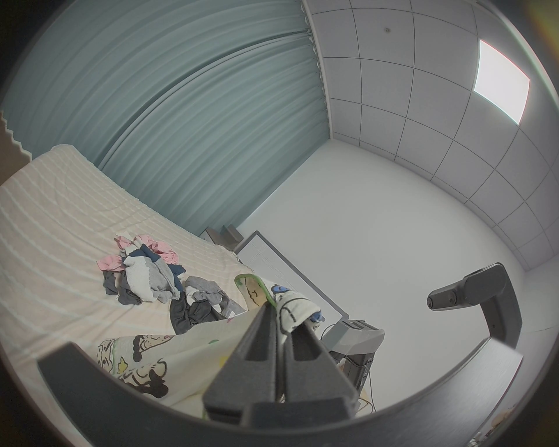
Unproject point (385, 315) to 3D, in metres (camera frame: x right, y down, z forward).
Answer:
(0.995, 0.853, 1.083)

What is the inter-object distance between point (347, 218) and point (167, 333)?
1.821 meters

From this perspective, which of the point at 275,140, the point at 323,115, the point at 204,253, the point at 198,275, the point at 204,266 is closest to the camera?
the point at 198,275

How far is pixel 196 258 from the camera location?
3.337ft

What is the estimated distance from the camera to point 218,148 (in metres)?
1.338

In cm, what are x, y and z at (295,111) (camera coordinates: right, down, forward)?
(21.0, -143.3, 165.3)

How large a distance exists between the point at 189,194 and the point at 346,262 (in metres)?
1.762

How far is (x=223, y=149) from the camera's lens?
4.532ft

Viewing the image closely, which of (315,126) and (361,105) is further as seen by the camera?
(315,126)

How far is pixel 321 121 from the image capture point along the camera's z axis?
81.06 inches

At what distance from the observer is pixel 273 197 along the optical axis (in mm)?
2194

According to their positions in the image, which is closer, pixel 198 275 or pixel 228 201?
pixel 198 275

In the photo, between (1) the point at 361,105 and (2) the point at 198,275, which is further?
(1) the point at 361,105

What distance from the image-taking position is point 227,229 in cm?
205.6

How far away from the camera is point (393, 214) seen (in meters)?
1.504

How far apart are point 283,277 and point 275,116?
1.827m

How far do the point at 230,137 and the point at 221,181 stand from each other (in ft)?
1.577

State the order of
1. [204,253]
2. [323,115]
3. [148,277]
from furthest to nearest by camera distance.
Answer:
[323,115]
[204,253]
[148,277]

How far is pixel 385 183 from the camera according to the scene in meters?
1.712

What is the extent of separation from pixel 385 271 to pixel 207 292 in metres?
1.551

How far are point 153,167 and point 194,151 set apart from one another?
390mm

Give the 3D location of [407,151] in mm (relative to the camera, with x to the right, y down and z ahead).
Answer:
(1731, -976, 1529)

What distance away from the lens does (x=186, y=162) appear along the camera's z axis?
1.202 m
